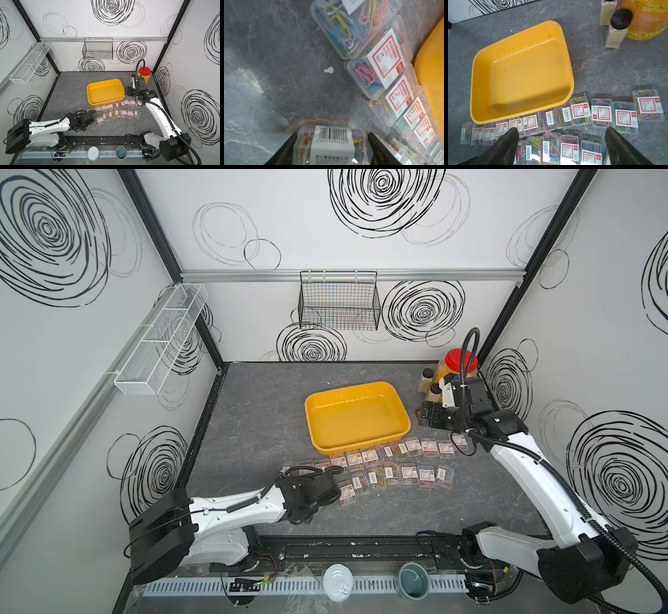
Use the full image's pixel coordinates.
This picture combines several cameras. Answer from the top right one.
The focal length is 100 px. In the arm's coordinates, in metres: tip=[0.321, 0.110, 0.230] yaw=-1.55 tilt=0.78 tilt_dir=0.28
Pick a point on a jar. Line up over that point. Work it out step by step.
Jar: pixel (658, 11)
Going straight down, the gripper lands at: (579, 115)
Error right in the image ≈ 0.171 m
Error up in the image ≈ 0.193 m
Image right, in the arm's axes = (cos(yaw), sin(yaw)) = (cos(-1.55), sin(-1.55)) = (0.021, -1.000)
Image up, in the arm's axes = (-sin(yaw), cos(yaw)) = (1.000, 0.021)
Move = error right · image right + error up · image up = 0.171 · (0.021, -1.000) + 0.193 · (1.000, 0.021) = (0.197, -0.167) m
New position = tip + move = (0.321, 0.110) + (0.197, -0.167) = (0.518, -0.057) m
Distance to move = √(0.197² + (-0.167)²) = 0.258 m
Lined up before the move (within 0.02 m)? 0.258 ≥ 0.02, so no
